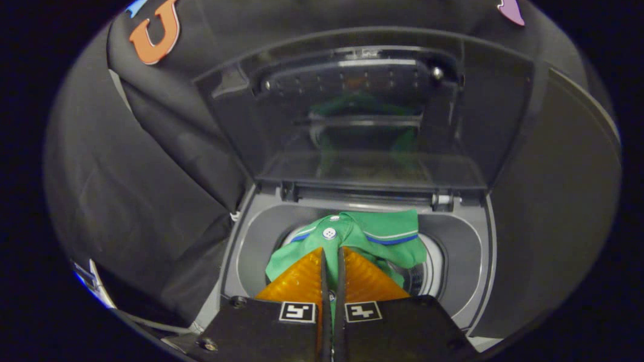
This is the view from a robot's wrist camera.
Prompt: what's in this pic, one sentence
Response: A gripper with orange fingers is over the open tub of a small top-loading washer, with a green garment at the opening.

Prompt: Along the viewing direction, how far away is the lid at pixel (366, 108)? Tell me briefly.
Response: It's 6.6 inches away.

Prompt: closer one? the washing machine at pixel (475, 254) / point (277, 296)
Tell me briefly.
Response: Point (277, 296), by the look of it.

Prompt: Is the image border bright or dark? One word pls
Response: Dark

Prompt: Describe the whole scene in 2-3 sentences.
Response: A wide-angle wrist view looks down at a grey top-loading washer with its see-through lid raised. A green garment with a white and blue stripe lies at the tub opening, right by the gripper's orange fingers. Black fabric hangs behind, with a few colourful cutout shapes along the top.

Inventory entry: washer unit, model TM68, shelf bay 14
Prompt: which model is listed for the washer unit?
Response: The listed model is TM68.

